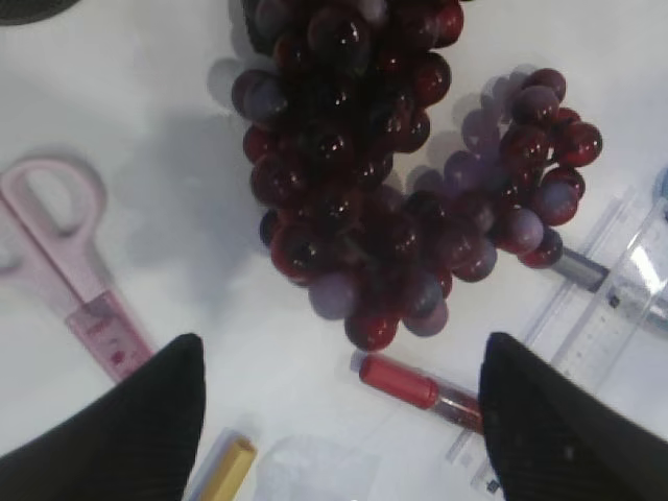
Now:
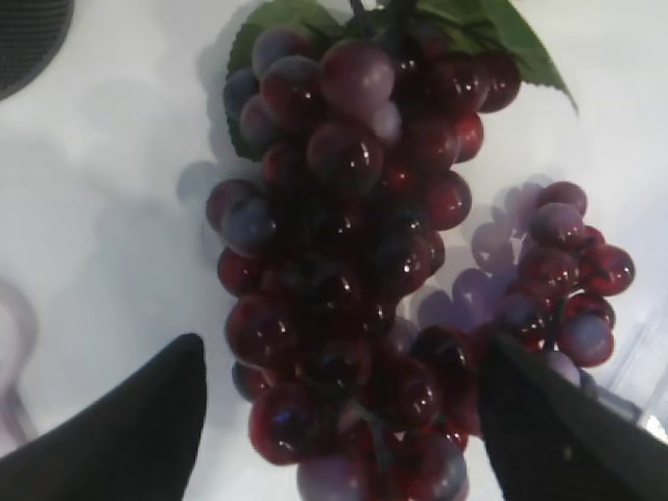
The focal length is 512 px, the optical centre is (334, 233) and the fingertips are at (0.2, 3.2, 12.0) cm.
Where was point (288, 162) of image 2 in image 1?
[294, 46]
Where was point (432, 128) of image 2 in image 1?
[414, 13]
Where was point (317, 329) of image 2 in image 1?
[319, 178]
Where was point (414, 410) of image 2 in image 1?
[401, 250]
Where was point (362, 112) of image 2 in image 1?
out of view
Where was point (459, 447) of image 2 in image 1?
[443, 292]
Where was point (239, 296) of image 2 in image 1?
[259, 157]
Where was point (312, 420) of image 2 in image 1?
[317, 247]
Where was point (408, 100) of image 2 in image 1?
out of view
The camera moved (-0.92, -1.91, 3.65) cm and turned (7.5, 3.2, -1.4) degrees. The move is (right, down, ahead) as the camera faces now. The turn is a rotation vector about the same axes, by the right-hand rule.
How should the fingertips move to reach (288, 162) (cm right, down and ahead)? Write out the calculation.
Match in image 1: (294, 46)
Lens distortion: small
Corrected for the turn = (294, 46) rotated by (-7.5, -3.2, 1.4) degrees = (271, 117)
Parallax in y = 117 - 162 = -45 px
Pixels from centre = 117 - 233 = -116 px
Depth = (focal length · move down - pixels from centre · move ahead) / parallax = (512 · (-1.91) - (-116) · 3.65) / (-45) = (-977.92 - (-423.4)) / (-45) = -554.52 / (-45) = 12.3 cm
Right of the camera = (x - centre x) · depth / focal length = (288 - 334) · 12.3 / 512 = -1.1 cm
Down from the camera = (y - centre y) · depth / focal length = (162 - 233) · 12.3 / 512 = -1.7 cm
From the fingertips = (right, down, depth) - fingertips = (-1.1, -1.7, 12.3) - (0.2, 3.2, 12.0) = (-1.3, -4.9, 0.3) cm
Is that point where the fingertips would close? no
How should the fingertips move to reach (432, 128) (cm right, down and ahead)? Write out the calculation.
Match in image 1: (414, 13)
Lens distortion: small
Corrected for the turn = (414, 13) rotated by (-7.5, -3.2, 1.4) degrees = (386, 91)
Parallax in x = 386 - 432 = -46 px
Pixels from centre = 386 - 334 = 52 px
Depth = (focal length · move right - pixels from centre · move ahead) / parallax = (512 · (-0.92) - 52 · 3.65) / (-46) = (-471.04 - 189.8) / (-46) = -660.84 / (-46) = 14.4 cm
Right of the camera = (x - centre x) · depth / focal length = (432 - 334) · 14.4 / 512 = 2.8 cm
Down from the camera = (y - centre y) · depth / focal length = (128 - 233) · 14.4 / 512 = -3.0 cm
From the fingertips = (right, down, depth) - fingertips = (2.8, -3.0, 14.4) - (0.2, 3.2, 12.0) = (2.6, -6.2, 2.4) cm
Is that point where the fingertips would close? no
